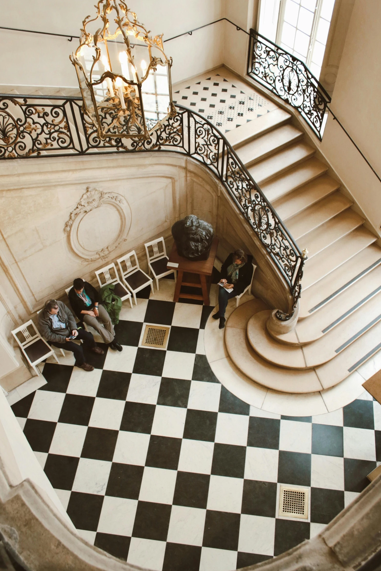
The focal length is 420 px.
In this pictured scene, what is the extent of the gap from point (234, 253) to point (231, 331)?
3.78 ft

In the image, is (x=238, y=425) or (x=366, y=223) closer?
(x=238, y=425)

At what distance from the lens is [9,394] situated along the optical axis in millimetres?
5742

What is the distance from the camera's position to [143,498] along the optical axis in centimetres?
492

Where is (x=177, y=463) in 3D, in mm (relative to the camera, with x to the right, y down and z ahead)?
(-158, 2169, 5157)

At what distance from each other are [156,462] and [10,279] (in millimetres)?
2935

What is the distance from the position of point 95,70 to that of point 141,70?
51 centimetres

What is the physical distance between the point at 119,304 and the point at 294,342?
2.55 meters

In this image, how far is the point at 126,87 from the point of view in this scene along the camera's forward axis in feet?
10.9

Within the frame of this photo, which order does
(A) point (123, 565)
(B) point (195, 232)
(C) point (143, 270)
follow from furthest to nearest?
(C) point (143, 270) > (B) point (195, 232) > (A) point (123, 565)

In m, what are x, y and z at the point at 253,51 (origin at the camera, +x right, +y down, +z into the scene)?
(1.10, -4.07, 7.27)

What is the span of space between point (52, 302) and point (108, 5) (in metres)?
3.57

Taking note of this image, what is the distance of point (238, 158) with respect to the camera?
5.41m

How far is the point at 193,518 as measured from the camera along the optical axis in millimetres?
4786

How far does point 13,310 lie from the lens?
5.68 metres

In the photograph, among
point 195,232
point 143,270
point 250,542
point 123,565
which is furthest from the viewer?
point 143,270

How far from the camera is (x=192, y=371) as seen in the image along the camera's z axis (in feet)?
19.4

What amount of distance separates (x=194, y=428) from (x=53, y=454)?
1.77 metres

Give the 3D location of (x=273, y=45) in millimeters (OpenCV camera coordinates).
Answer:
(1327, -3844, 6681)

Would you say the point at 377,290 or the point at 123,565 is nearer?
the point at 123,565

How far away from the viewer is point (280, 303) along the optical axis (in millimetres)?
6126

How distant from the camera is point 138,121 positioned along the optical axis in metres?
3.65
